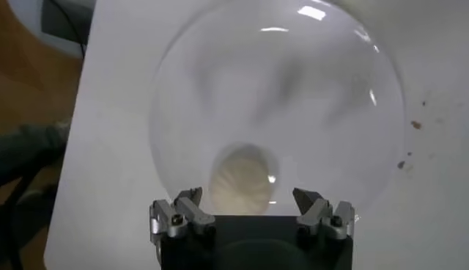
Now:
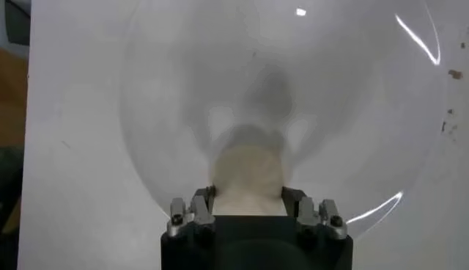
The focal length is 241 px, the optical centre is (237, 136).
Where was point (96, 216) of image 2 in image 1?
[117, 200]
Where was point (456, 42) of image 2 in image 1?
[418, 100]
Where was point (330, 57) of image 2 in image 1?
[319, 99]
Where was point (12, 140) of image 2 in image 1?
[28, 119]
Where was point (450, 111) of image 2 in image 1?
[409, 154]
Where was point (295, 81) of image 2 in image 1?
[289, 114]
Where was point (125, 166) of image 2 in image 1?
[145, 164]
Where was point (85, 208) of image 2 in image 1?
[109, 193]
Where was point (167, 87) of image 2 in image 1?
[187, 106]
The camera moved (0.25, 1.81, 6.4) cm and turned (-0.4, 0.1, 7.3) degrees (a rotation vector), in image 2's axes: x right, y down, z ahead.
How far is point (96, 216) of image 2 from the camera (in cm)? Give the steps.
In image 1: (117, 200)
Lens distortion: small
Corrected for the turn = (117, 200) rotated by (0.4, -0.1, -7.3) degrees = (126, 213)
Shift in x = 126 - 96 = 30 px
Pixels from centre = 126 - 237 = -111 px
Depth = (focal length · move right - pixels from centre · move ahead) / shift = (241 · 0.25 - (-111) · 6.4) / 30 = (60.25 - (-710.4)) / 30 = 770.65 / 30 = 25.7 cm
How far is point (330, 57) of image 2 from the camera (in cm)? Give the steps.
In image 1: (319, 99)
Lens distortion: small
Corrected for the turn = (319, 99) rotated by (0.4, -0.1, -7.3) degrees = (313, 87)
Shift in y = 87 - 57 = 30 px
Pixels from centre = 87 - 136 = -49 px
Depth = (focal length · move down - pixels from centre · move ahead) / shift = (241 · 1.81 - (-49) · 6.4) / 30 = (436.21 - (-313.6)) / 30 = 749.81 / 30 = 25.0 cm
